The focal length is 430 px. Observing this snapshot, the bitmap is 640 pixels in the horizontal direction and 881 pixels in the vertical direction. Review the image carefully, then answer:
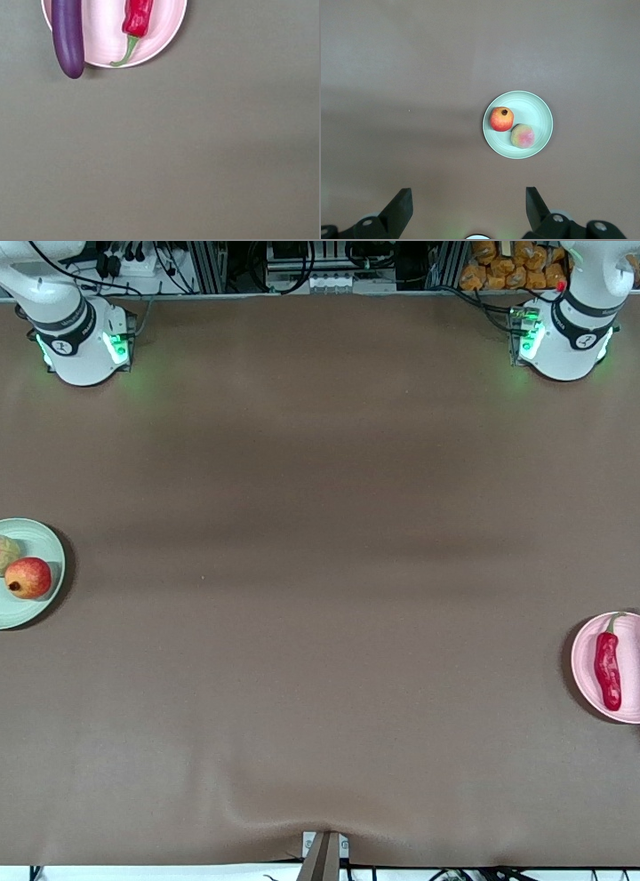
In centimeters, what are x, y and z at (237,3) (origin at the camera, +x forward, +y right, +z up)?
(59.9, 10.8, 16.1)

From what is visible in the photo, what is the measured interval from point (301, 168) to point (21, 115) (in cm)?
42.0

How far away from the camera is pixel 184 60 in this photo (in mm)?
614

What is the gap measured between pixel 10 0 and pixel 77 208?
319 millimetres

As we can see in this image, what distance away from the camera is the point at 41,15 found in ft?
1.995

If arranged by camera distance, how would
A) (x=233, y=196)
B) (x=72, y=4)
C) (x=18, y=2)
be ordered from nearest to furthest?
(x=72, y=4) → (x=18, y=2) → (x=233, y=196)

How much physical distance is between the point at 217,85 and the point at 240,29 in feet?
0.276

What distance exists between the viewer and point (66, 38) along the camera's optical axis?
553 mm

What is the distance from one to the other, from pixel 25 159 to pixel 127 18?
0.850 feet

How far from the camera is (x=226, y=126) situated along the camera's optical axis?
0.628m

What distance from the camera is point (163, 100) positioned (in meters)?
0.624

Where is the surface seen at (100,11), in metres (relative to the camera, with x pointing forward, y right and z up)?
(0.601, -0.082, 0.151)

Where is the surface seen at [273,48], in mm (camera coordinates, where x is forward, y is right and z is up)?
(608, 160, 100)

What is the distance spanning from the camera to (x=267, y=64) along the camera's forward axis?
2.007 feet

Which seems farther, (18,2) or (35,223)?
(35,223)

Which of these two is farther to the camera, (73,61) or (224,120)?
(224,120)

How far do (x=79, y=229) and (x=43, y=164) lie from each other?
116 millimetres

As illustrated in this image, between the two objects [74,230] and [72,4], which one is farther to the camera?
[74,230]

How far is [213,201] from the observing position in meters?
0.647

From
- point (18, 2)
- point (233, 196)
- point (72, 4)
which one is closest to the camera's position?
point (72, 4)

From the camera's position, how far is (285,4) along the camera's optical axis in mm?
598

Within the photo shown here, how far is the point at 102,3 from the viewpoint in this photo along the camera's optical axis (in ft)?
1.965

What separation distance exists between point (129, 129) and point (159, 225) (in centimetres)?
15.4
